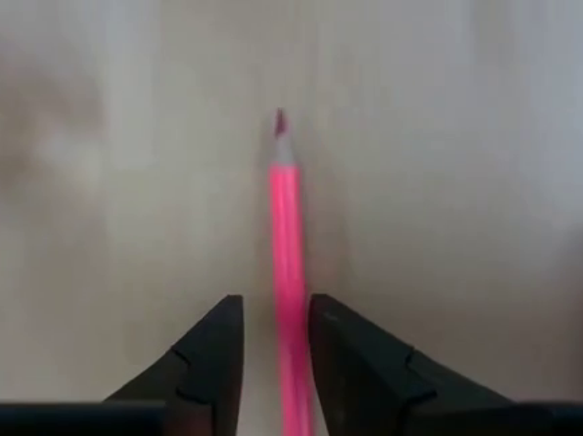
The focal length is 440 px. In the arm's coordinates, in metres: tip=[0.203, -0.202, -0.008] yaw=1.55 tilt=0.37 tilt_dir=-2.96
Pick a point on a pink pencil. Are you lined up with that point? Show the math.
Pink pencil: pixel (285, 242)
Spot straight below the gripper: (273, 321)
Error right in the picture ≈ 0.003 m
Error up in the picture ≈ 0.020 m
Picture right, in the arm's axes = (cos(yaw), sin(yaw)) = (cos(1.55), sin(1.55)) = (0.021, 1.000)
Picture up, in the arm's axes = (-sin(yaw), cos(yaw)) = (-1.000, 0.021)
Move = error right * picture right + error up * picture up = 0.003 * (0.021, 1.000) + 0.020 * (-1.000, 0.021) = (-0.020, 0.003) m
Target = tip + move = (0.203, -0.202) + (-0.020, 0.003) = (0.183, -0.199) m
Distance to move = sqrt((-0.020)^2 + 0.003^2) = 0.02022 m
Lined up (within 0.02 m)? 0.02022 >= 0.02, so no
